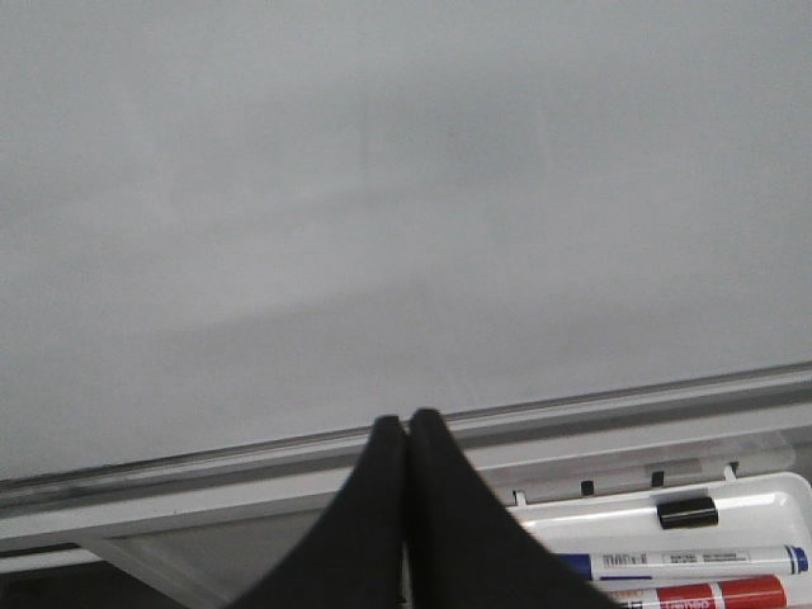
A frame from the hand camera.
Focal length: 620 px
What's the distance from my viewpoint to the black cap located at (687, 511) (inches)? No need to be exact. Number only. 14
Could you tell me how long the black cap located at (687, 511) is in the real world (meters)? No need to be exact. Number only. 0.03
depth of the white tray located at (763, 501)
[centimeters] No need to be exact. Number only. 35
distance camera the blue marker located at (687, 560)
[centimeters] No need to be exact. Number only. 35
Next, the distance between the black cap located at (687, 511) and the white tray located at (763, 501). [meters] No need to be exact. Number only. 0.04
